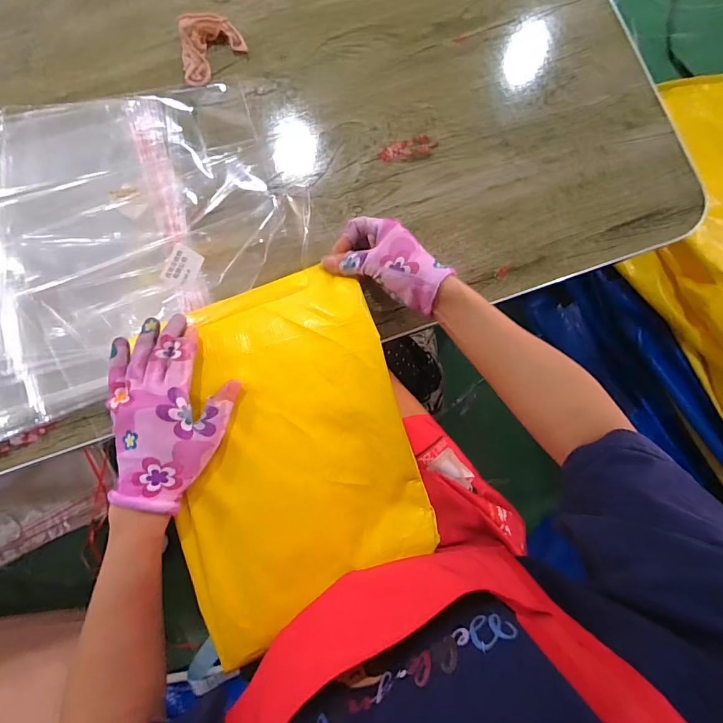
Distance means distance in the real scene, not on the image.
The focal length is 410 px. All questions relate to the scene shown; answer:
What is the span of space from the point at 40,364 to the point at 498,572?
51.3 cm

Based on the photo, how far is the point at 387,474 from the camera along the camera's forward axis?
0.396 m

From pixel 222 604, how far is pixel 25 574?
81.9 centimetres

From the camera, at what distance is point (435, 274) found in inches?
15.36

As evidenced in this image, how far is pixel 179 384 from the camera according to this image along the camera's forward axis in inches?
13.86

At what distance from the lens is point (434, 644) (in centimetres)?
25.6

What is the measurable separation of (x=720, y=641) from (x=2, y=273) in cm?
68.2

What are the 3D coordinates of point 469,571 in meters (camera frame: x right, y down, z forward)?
(0.083, 0.161, 0.312)

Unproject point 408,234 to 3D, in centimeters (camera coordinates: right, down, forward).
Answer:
(4.7, -12.7, 40.9)

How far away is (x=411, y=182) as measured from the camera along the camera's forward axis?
0.499 metres

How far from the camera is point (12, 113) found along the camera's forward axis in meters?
0.484

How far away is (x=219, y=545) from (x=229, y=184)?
39.6 centimetres

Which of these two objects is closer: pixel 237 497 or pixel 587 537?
pixel 587 537

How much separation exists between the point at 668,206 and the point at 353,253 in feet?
1.339

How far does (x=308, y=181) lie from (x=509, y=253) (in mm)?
258

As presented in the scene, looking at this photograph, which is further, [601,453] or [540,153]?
[540,153]

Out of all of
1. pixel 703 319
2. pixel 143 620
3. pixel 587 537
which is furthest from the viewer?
pixel 703 319

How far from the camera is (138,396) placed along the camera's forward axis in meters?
0.350

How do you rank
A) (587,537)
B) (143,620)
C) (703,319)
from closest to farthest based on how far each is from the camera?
(587,537)
(143,620)
(703,319)

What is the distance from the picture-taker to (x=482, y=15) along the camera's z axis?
53.0cm

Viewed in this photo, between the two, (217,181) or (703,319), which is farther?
(703,319)

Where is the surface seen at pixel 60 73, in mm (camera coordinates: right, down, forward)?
(-379, -363, 513)

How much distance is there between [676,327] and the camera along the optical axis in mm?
683
